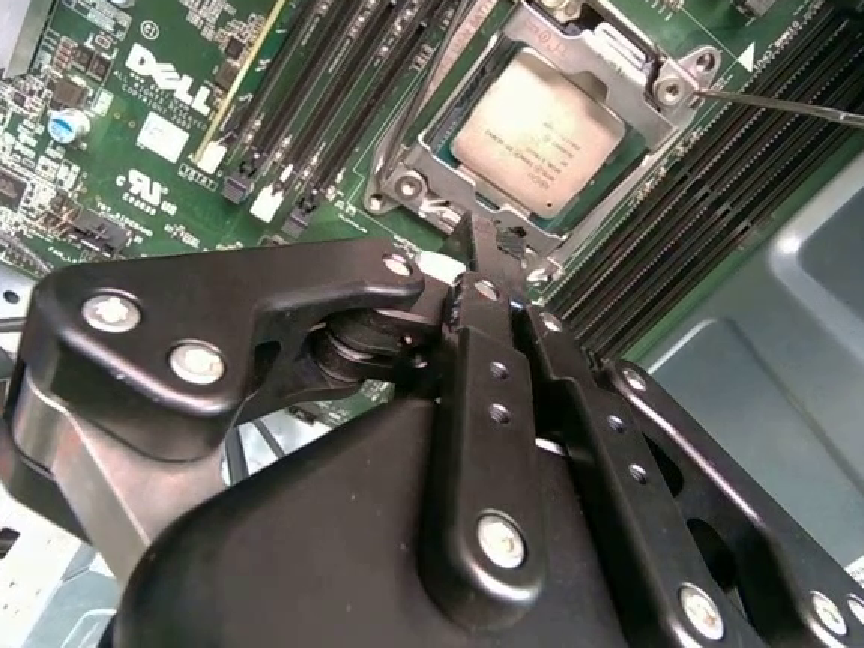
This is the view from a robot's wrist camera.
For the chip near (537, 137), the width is four centimetres.
